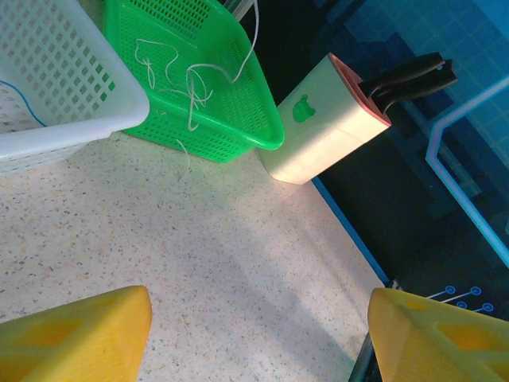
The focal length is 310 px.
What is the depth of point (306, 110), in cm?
51.5
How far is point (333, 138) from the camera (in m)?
0.505
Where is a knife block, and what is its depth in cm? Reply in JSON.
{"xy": [329, 118], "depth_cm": 48.3}
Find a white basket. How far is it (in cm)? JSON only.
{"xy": [78, 87], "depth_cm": 29.6}
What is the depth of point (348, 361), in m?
0.435
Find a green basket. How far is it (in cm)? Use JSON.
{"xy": [205, 44], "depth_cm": 62.8}
